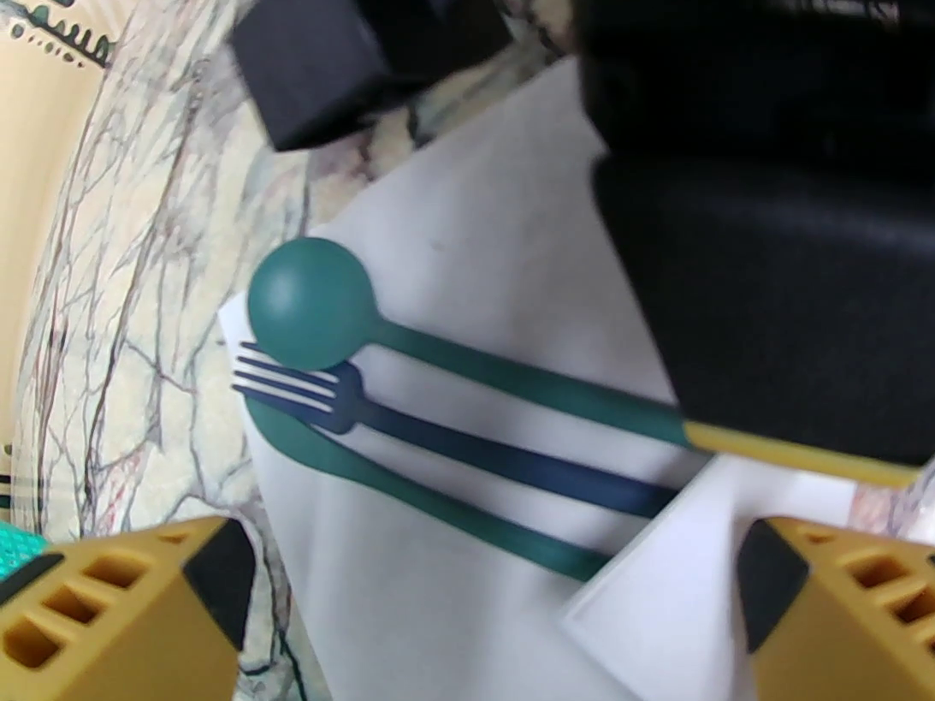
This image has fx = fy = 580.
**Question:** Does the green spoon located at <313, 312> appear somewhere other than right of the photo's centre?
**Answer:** Yes.

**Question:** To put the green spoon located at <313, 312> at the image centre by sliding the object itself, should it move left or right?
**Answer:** Right.

